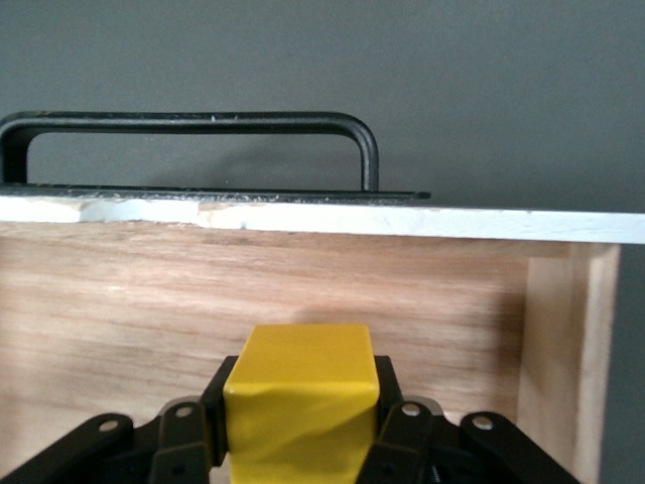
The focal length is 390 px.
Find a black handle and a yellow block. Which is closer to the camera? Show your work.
Black handle: at (21, 126), depth ≈ 15.9 cm
Yellow block: at (300, 388), depth ≈ 11.7 cm
Compare the depths: 11.7 < 15.9
Closer to the camera: yellow block
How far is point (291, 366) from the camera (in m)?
0.127
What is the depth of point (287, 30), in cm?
26.9
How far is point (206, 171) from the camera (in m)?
0.291
